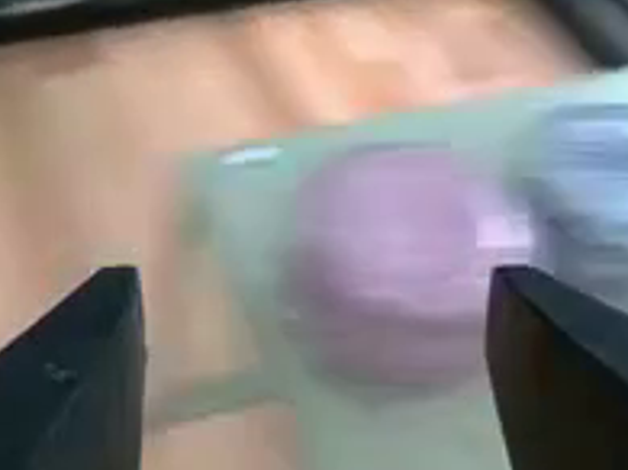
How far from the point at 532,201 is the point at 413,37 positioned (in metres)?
0.346

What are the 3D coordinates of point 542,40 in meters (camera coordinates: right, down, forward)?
(0.137, -0.119, 0.631)

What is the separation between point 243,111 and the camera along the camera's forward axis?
552mm

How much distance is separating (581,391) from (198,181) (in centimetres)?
24.6

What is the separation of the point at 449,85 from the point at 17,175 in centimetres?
24.6

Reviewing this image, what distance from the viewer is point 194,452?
1.349 ft

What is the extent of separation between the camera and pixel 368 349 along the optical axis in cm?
26.4

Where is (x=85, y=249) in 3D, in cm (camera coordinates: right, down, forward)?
(-10.5, 0.6, 47.2)

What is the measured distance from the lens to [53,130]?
0.522m

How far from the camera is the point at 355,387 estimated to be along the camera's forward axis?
0.278 meters

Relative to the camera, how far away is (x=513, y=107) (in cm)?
34.5

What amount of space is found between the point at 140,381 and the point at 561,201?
20.1 centimetres

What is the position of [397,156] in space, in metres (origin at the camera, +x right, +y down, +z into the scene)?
(0.022, -0.022, 0.281)

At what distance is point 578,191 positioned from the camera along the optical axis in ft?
0.937

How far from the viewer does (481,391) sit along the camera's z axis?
0.928 feet

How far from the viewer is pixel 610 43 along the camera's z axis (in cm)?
61.5
